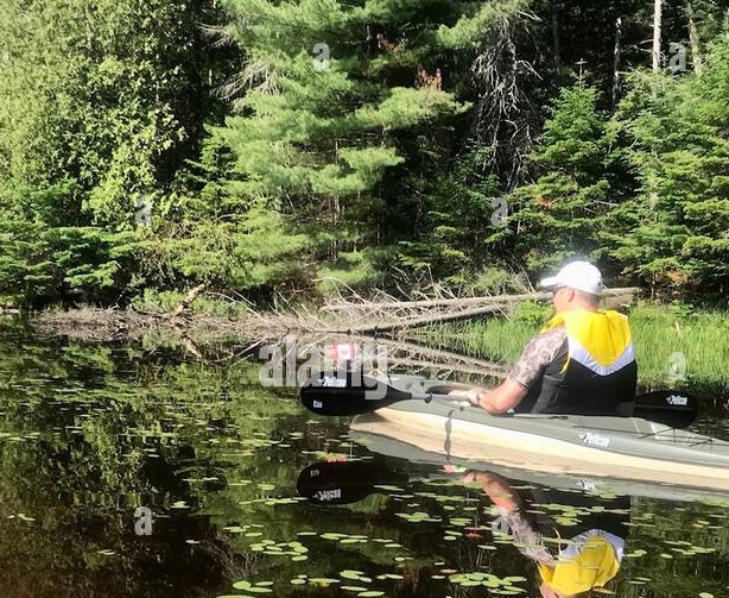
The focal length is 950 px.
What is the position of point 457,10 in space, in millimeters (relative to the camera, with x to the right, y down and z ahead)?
(2231, -6927, 24468)

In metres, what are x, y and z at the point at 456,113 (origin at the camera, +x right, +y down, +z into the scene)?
(2.23, -4.47, 24.39)

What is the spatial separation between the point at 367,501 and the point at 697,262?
17.9 meters

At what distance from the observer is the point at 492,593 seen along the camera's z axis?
5.24 meters

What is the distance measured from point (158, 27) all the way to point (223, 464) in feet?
74.2

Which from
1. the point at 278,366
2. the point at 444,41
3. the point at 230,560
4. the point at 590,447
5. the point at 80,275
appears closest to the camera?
the point at 230,560

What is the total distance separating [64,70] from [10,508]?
23304 mm

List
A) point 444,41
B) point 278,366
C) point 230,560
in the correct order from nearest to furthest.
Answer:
point 230,560
point 278,366
point 444,41

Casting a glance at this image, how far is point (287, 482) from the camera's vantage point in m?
7.98

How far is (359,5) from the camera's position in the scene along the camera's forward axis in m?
23.1

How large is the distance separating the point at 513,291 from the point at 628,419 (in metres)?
14.8

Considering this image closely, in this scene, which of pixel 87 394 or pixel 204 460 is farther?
pixel 87 394

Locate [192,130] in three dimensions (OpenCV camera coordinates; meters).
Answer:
(-5.28, -5.06, 29.80)

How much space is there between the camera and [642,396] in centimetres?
1028

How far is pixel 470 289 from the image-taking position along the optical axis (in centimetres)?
2297

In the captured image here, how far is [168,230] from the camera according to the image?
26.5m

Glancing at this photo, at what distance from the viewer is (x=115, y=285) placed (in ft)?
93.3

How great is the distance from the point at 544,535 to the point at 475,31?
59.5ft

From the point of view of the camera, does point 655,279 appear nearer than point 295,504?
No

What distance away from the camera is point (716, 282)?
81.5ft

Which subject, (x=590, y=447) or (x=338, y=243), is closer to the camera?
(x=590, y=447)

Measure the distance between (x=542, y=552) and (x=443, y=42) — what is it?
60.1ft

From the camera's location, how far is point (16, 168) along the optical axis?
2758cm
